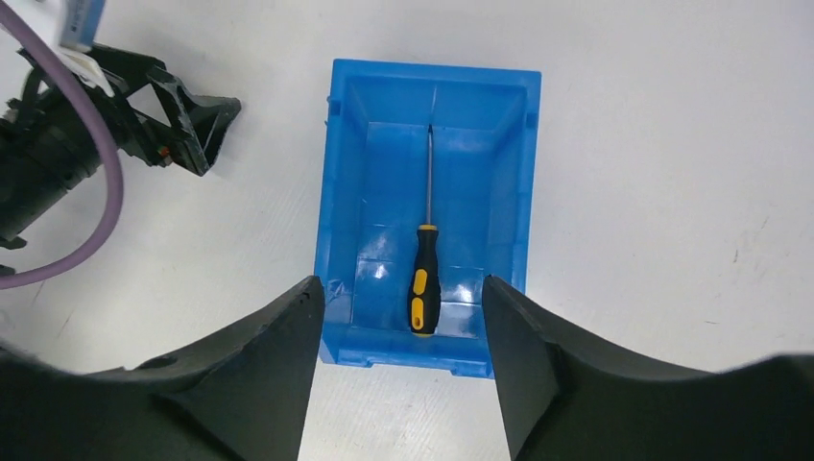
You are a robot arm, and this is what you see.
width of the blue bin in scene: 14.7 centimeters
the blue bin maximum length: 23.7 centimeters
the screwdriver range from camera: 37.4 centimeters
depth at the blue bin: 34.1 centimeters
